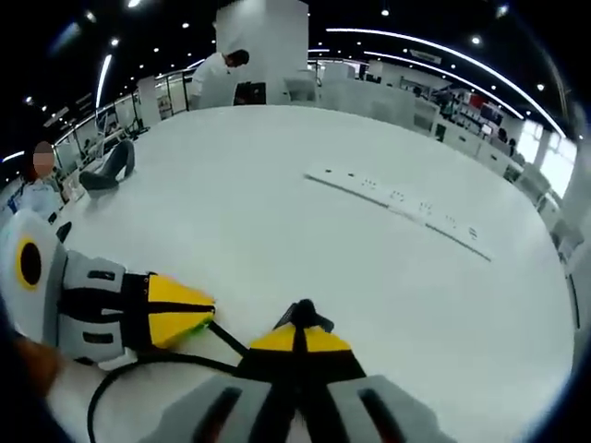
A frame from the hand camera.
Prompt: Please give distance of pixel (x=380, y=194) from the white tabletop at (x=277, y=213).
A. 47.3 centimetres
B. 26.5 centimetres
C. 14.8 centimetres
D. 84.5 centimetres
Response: C

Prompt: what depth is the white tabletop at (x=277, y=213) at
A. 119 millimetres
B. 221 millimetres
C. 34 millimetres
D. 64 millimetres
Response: B

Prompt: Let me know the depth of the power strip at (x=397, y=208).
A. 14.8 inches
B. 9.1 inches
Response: B

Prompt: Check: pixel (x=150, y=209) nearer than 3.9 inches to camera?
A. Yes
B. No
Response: B

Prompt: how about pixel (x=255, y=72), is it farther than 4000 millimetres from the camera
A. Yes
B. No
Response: B

